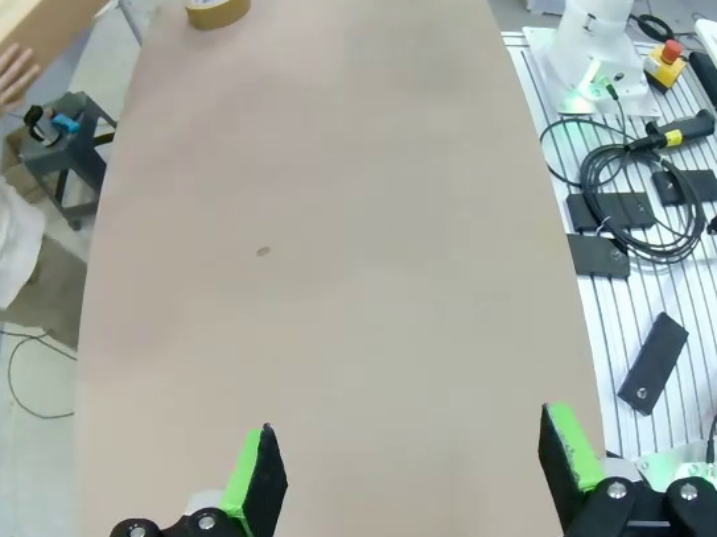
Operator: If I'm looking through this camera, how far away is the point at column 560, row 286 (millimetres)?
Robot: The point at column 560, row 286 sits about 507 mm away.
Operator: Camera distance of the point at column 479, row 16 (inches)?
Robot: It's about 26.9 in away.
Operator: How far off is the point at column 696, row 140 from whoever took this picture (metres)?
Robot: Depth: 0.747 m.
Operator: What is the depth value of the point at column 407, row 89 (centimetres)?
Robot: Somewhere near 62.9 cm.
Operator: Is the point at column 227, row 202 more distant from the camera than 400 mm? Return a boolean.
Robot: True
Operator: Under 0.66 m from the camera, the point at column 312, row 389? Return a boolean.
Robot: True
